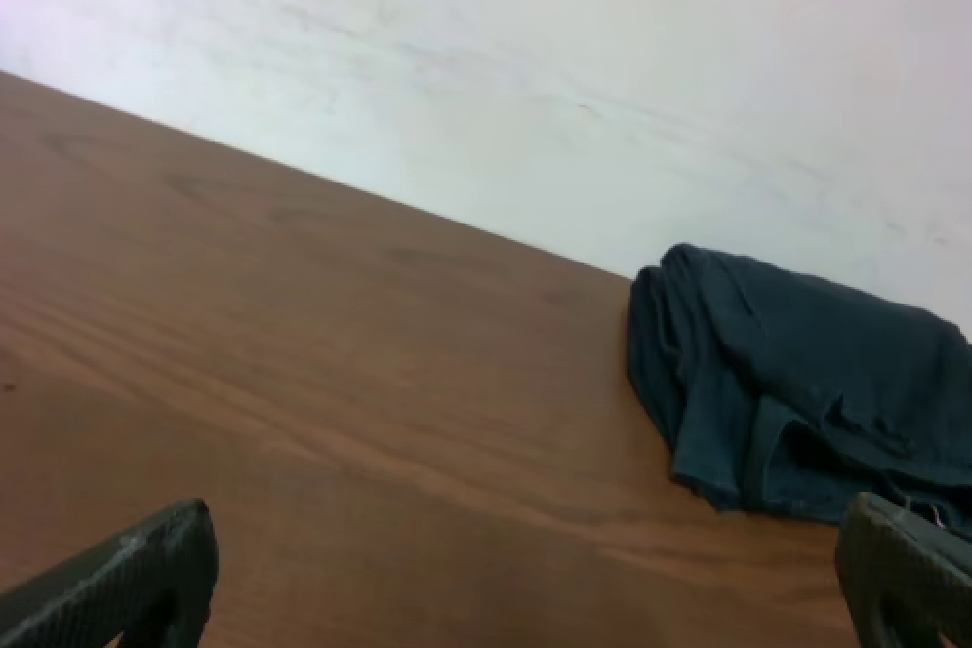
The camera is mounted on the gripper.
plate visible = no
